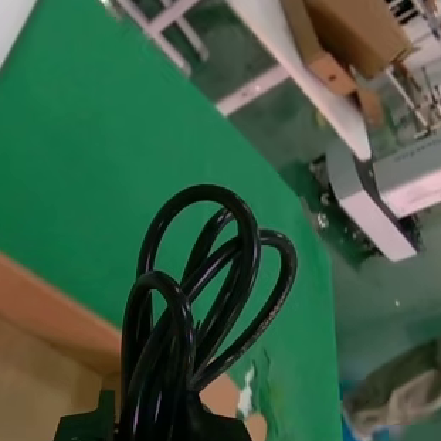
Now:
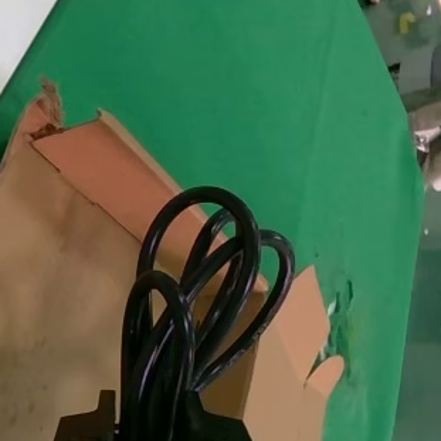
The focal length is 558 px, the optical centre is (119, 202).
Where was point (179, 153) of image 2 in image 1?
[68, 263]
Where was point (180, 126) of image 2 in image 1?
[67, 242]
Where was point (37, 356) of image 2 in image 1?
out of view
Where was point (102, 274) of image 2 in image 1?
[9, 365]
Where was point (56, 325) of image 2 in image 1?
out of view
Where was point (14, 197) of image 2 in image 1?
out of view
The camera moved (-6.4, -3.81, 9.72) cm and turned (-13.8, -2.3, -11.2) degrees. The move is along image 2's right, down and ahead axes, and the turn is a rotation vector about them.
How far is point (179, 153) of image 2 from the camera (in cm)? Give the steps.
In image 1: (68, 263)
Lens distortion: small
Without the rotation = (68, 263) rotated by (13.8, 2.3, 11.2) degrees = (93, 120)
Shift in x = 93 - 179 = -86 px
Pixels from centre = 93 - 119 = -26 px
Depth = (focal length * move right - pixels from centre * move ahead) / shift = (558 * (-6.4) - (-26) * 9.72) / (-86) = (-3571.2 - (-252.72)) / (-86) = -3318.48 / (-86) = 38.6 cm
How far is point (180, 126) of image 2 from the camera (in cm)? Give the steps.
In image 1: (67, 242)
Lens distortion: small
Without the rotation = (67, 242) rotated by (13.8, 2.3, 11.2) degrees = (95, 99)
Shift in x = 95 - 180 = -85 px
Pixels from centre = 95 - 119 = -24 px
Depth = (focal length * move right - pixels from centre * move ahead) / shift = (558 * (-6.4) - (-24) * 9.72) / (-85) = (-3571.2 - (-233.28)) / (-85) = -3337.92 / (-85) = 39.3 cm
